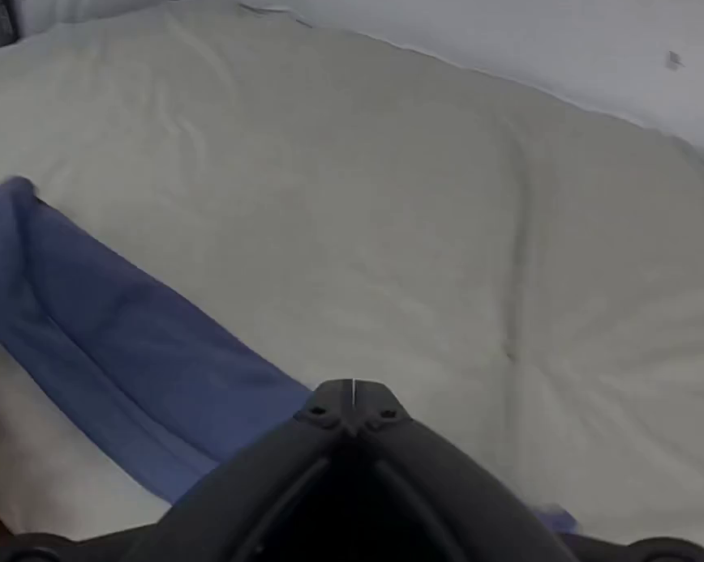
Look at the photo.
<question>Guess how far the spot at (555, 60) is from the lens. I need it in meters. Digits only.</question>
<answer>1.009</answer>
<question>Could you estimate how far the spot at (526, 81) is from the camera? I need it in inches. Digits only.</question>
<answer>42.5</answer>
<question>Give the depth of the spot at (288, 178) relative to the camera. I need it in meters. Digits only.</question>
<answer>0.604</answer>
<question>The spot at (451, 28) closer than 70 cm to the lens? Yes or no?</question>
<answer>No</answer>
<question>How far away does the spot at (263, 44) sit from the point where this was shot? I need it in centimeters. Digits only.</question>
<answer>98.3</answer>
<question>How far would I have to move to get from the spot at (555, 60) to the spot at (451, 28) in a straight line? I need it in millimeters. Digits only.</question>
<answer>296</answer>
